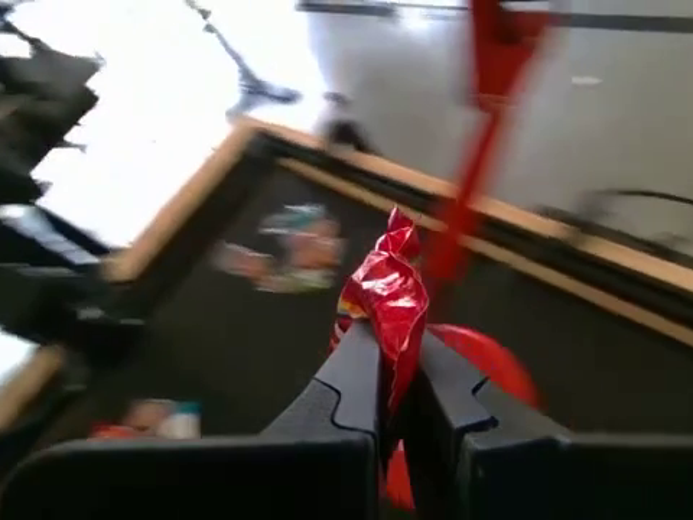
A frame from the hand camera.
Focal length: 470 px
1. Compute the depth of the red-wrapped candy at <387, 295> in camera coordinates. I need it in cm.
9 cm
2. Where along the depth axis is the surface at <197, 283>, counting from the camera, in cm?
62 cm
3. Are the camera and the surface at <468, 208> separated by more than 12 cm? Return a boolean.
true
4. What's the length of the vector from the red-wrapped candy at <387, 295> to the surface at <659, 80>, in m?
1.83 m
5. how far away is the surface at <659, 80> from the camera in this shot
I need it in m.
1.50 m
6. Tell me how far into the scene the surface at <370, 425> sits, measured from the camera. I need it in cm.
6 cm
